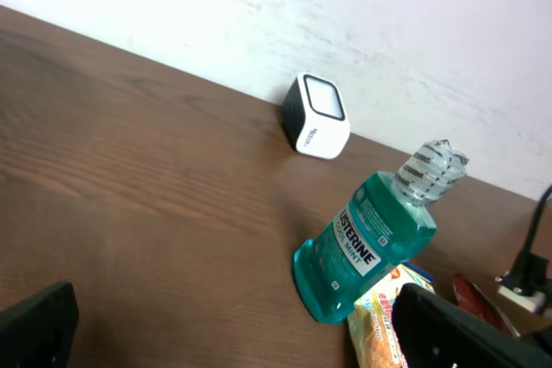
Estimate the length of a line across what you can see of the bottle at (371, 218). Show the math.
Real size ≈ 6.2 cm
Endpoints: (351, 198), (410, 257)
Size in pixels = √((410 − 351)² + (257 − 198)²) = 83 px
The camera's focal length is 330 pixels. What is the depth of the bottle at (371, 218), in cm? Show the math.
Depth = focal length × real size ÷ size in pixels = 330 × 6.2 ÷ 83 = 24.7 cm
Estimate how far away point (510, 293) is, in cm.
31.9
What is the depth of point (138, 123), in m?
0.41
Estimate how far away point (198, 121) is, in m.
0.48
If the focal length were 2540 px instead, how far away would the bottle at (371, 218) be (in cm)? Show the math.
Depth = focal length × real size ÷ size in pixels = 2540 × 6.2 ÷ 83 = 189.7 cm
